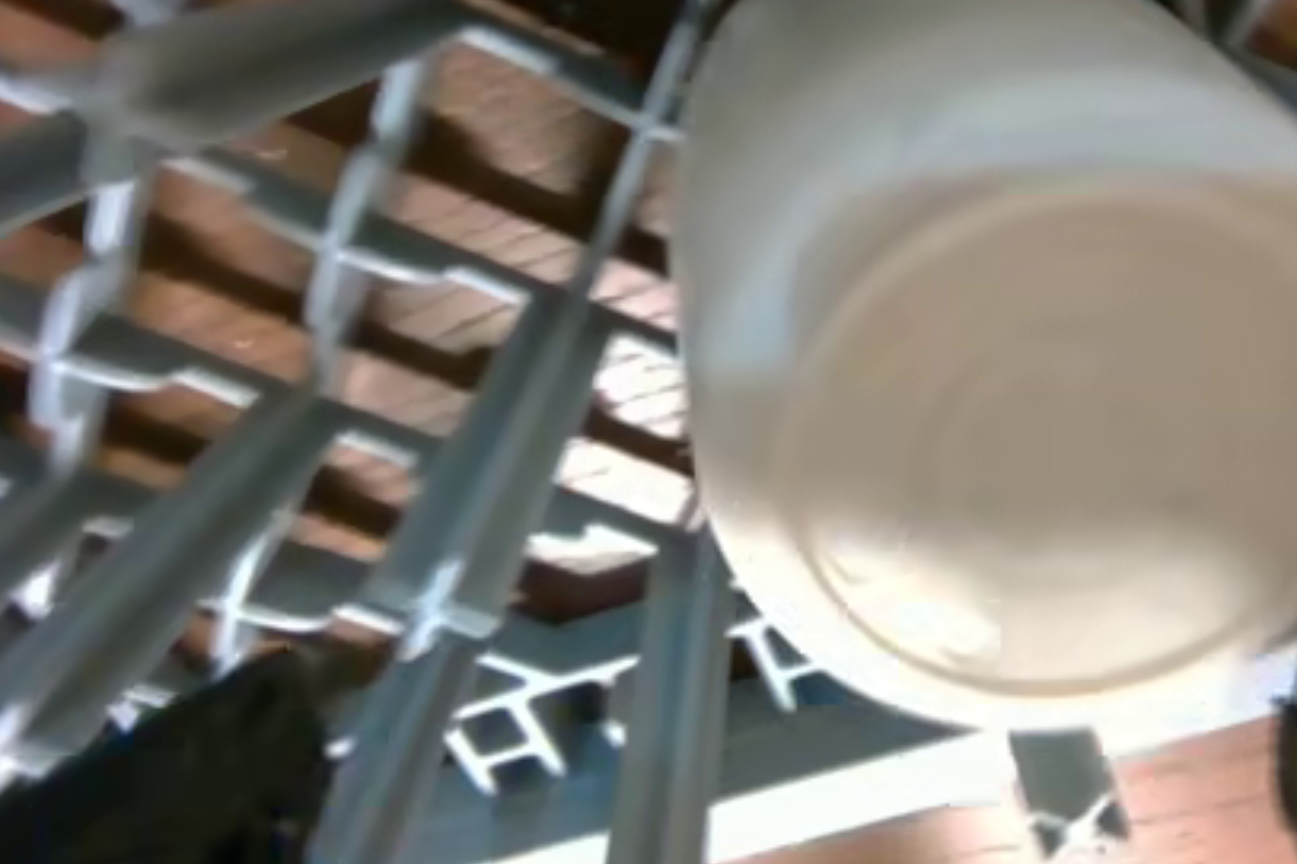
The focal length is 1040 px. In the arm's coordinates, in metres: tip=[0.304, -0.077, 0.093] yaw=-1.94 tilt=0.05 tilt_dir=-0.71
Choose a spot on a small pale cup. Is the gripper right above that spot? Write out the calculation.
Small pale cup: pixel (1056, 310)
Spot straight below the gripper: (780, 338)
Error right in the picture ≈ 0.022 m
Error up in the picture ≈ 0.040 m
Picture right, in the arm's axes = (cos(yaw), sin(yaw)) = (cos(-1.94), sin(-1.94)) = (-0.361, -0.933)
Picture up, in the arm's axes = (-sin(yaw), cos(yaw)) = (0.933, -0.361)
Move = error right · picture right + error up · picture up = 0.022 · (-0.361, -0.933) + 0.040 · (0.933, -0.361) = (0.029, -0.035) m
Target = tip + move = (0.304, -0.077) + (0.029, -0.035) = (0.333, -0.112) m
Length of the move = √(0.029² + (-0.035)²) = 0.045 m
Lined up (within 0.02 m)? 0.045 ≥ 0.02, so no
